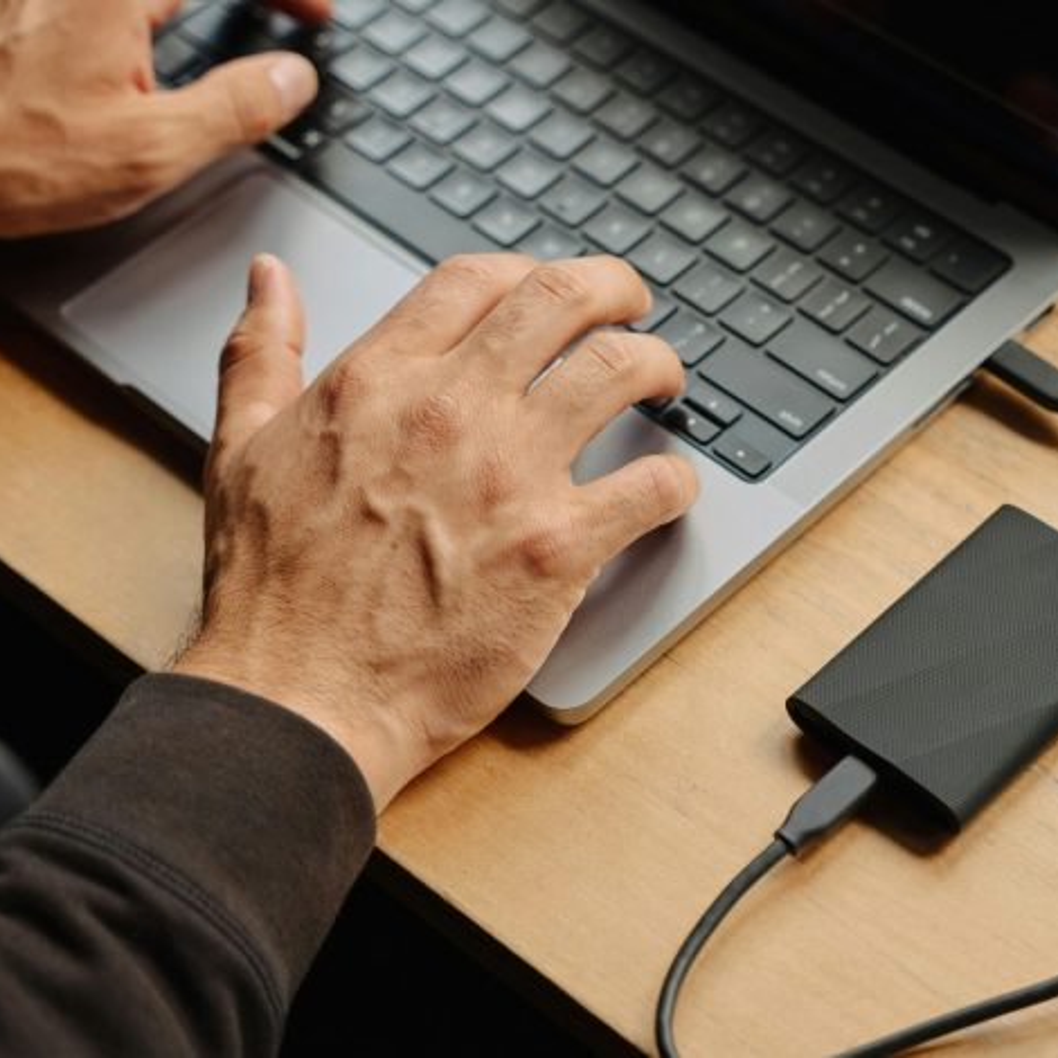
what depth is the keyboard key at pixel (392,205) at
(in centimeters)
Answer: about 86.3cm
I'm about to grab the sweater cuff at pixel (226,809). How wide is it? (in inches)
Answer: about 2.9in
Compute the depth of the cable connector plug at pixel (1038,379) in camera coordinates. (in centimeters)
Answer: about 82.9cm
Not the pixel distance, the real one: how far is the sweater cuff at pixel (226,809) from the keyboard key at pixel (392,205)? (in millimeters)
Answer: about 230mm
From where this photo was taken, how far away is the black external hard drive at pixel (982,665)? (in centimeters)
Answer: about 75.9cm
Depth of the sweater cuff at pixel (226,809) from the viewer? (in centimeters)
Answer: about 71.0cm
